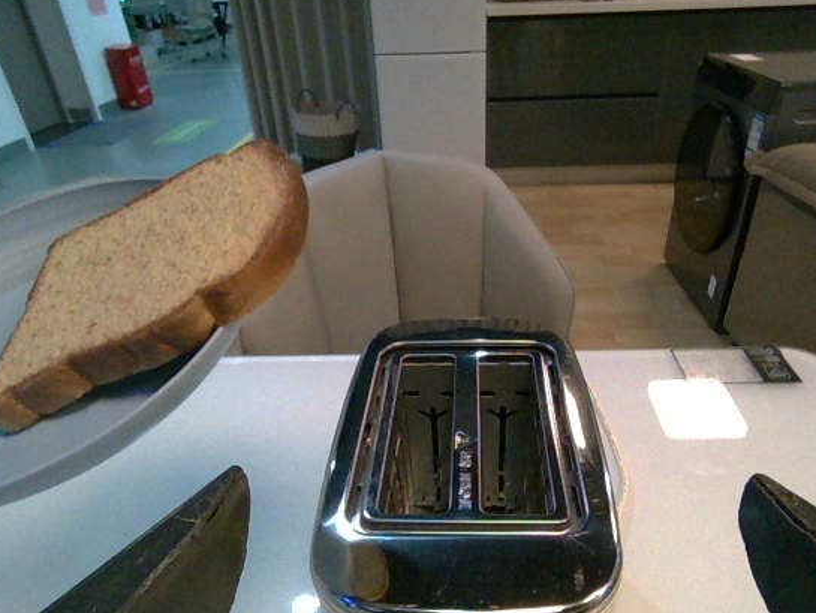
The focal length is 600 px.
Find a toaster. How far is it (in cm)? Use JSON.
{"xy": [466, 544], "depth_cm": 28.0}
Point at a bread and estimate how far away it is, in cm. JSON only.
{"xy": [131, 291], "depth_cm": 24.1}
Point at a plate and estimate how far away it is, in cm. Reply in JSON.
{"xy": [11, 466], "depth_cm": 22.2}
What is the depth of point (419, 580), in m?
0.267
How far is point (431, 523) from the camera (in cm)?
29.1
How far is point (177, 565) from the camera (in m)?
0.076
